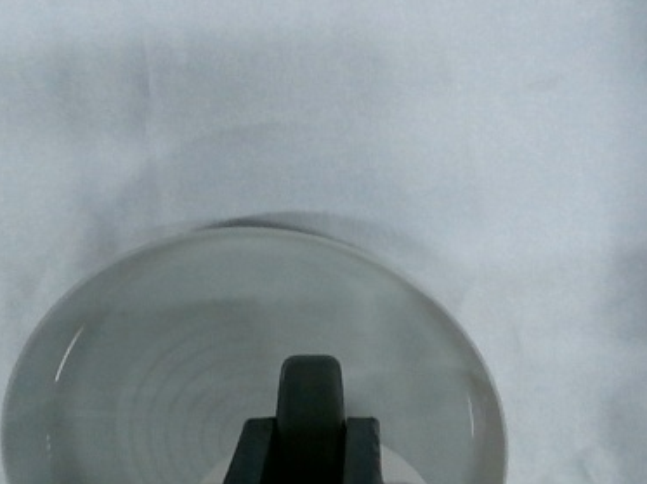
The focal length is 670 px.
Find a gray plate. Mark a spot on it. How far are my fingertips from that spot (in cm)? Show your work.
Where the fingertips would meet: pixel (310, 455), depth ~ 16.4 cm
Gray plate: pixel (143, 365), depth ~ 24.1 cm
Forward = object depth - fingertip depth = 24.1 - 16.4 = 7.7 cm
Right of the fingertips ~ -6.5 cm
Down from the fingertips ~ -0.4 cm
Straight-line distance = sqrt(forward**2 + right**2 + down**2) = sqrt(7.7**2 + (-6.5)**2 + (-0.4)**2) = 10.1 cm
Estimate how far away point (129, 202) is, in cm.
23.1
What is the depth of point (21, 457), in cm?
24.5
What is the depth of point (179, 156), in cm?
22.7
